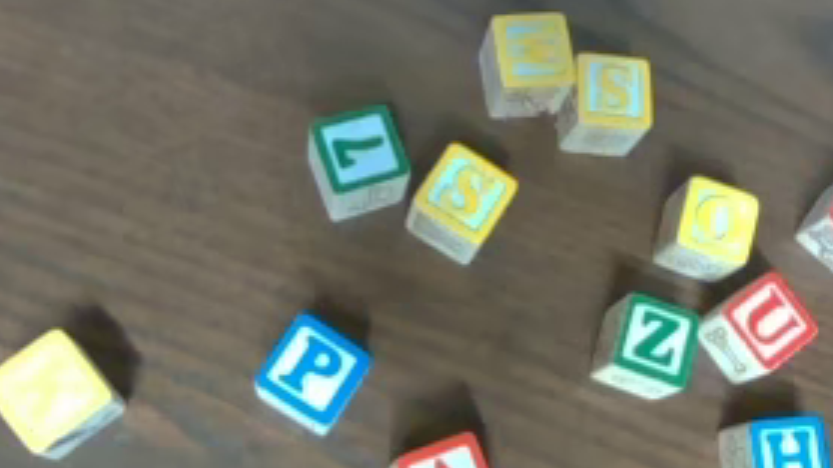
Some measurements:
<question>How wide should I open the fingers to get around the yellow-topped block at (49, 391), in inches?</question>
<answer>1.2 in.</answer>
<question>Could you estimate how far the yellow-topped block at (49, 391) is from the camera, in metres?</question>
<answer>0.316 m.</answer>
